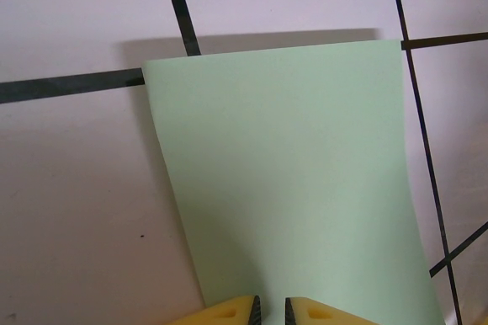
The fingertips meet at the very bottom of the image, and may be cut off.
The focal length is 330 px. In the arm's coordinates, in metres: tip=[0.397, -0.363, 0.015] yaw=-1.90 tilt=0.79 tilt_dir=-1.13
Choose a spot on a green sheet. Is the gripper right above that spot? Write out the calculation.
Green sheet: at (281, 141)
Where the gripper would land: (262, 307)
Gap right in the image: about 0.005 m
Gap up in the image: about 0.049 m
Image right, in the arm's axes = (cos(yaw), sin(yaw)) = (cos(-1.90), sin(-1.90)) = (-0.323, -0.946)
Image up, in the arm's axes = (-sin(yaw), cos(yaw)) = (0.946, -0.323)
Move = gap right * image right + gap up * image up = 0.005 * (-0.323, -0.946) + 0.049 * (0.946, -0.323) = (0.045, -0.021) m
Target = tip + move = (0.397, -0.363) + (0.045, -0.021) = (0.442, -0.384) m
Length of the move = sqrt(0.045^2 + (-0.021)^2) = 0.050 m
Lined up (within 0.02 m)? 0.050 >= 0.02, so no
